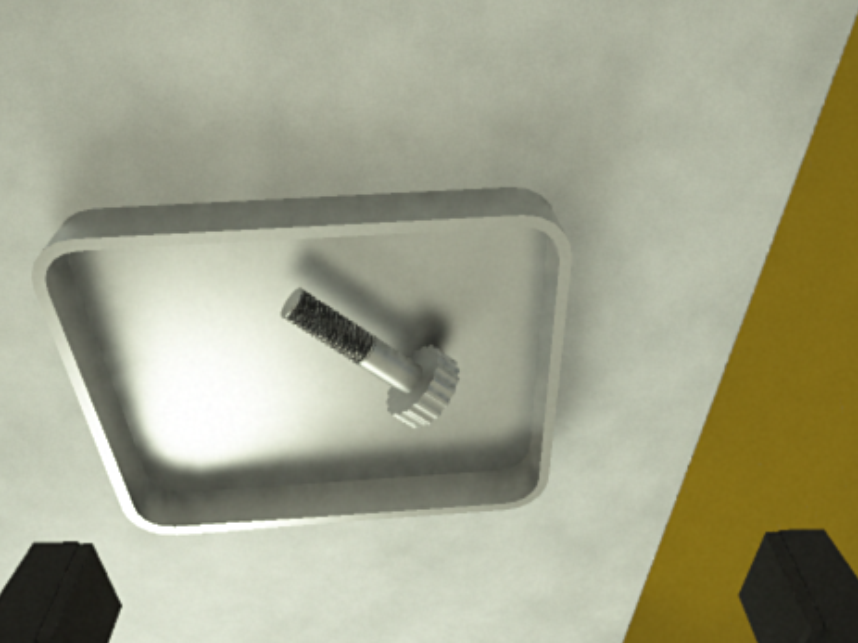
Q: lateral offset of the bolt from the end effector's fingertips.

Left 0.007 m

distance left right from fingers to the tray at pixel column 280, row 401?

Left 0.074 m

Looking at this frame, how far are the fingertips from the spot at pixel column 151, row 262?

0.252 m

lateral delta fingertips to the spot at pixel column 6, row 212

Left 0.175 m

How much farther forward along the gripper's pointing direction is the tray than the fingertips?

0.210 m

How far apart sideways are the gripper tips and the spot at pixel column 449, row 4, and in what direction?

Right 0.010 m

